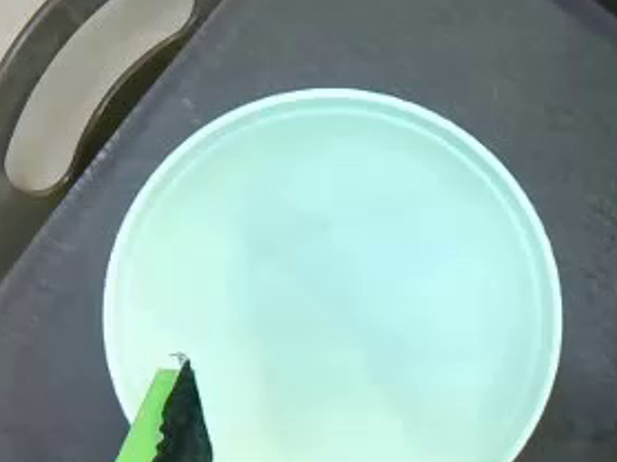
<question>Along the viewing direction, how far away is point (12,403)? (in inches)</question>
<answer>9.7</answer>
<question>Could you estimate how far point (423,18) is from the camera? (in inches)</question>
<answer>10.0</answer>
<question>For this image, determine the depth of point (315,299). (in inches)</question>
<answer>8.5</answer>
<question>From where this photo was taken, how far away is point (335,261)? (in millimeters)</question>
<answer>215</answer>
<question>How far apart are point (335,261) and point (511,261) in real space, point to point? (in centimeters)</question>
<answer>4.7</answer>
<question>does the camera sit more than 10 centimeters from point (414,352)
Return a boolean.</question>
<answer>True</answer>
